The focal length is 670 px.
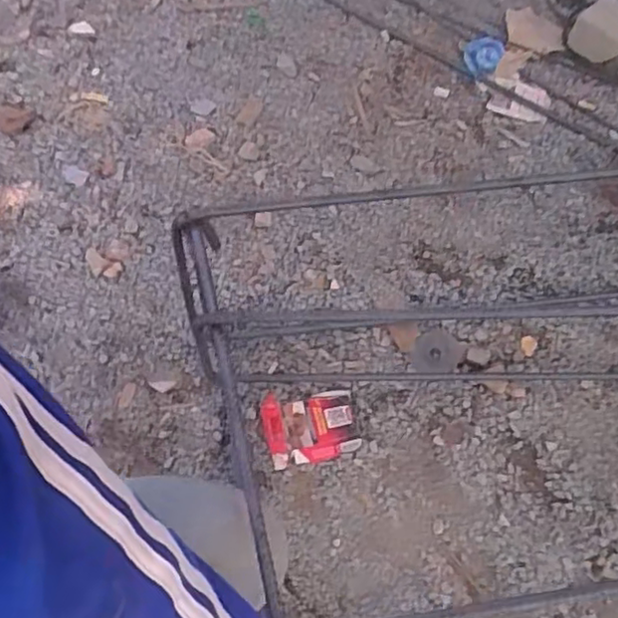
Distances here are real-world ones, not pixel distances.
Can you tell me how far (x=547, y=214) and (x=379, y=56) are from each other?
1.363ft

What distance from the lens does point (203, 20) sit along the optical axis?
3.885ft

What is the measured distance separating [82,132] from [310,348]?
1.606ft

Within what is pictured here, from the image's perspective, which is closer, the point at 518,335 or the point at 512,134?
the point at 518,335

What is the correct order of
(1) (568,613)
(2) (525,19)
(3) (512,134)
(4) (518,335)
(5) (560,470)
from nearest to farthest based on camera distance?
(1) (568,613) → (5) (560,470) → (4) (518,335) → (3) (512,134) → (2) (525,19)

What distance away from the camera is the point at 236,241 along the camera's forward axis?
955mm

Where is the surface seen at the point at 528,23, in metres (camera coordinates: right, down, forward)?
(0.404, -0.524, 1.235)

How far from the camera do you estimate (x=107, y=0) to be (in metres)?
1.174

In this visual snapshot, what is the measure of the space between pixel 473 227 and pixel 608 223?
0.206 metres

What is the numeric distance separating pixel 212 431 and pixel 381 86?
2.164 feet

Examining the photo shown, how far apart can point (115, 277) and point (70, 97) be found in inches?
13.50

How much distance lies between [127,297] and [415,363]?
1.278 ft

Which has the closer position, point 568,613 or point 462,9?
point 568,613

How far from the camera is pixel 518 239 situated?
3.238 feet

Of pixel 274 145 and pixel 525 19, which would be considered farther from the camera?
pixel 525 19

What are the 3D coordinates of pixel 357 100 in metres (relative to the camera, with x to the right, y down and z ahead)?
(0.080, -0.340, 1.103)

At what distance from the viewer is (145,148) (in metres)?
1.024

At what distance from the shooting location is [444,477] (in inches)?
31.33

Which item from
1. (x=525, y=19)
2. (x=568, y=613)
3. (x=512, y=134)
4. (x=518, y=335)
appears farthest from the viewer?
(x=525, y=19)

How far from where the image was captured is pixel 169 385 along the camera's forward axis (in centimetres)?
83.7

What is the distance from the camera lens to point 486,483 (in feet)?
2.602

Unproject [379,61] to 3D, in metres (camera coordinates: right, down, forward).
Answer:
(0.123, -0.429, 1.175)

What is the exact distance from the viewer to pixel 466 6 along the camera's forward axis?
1251 mm
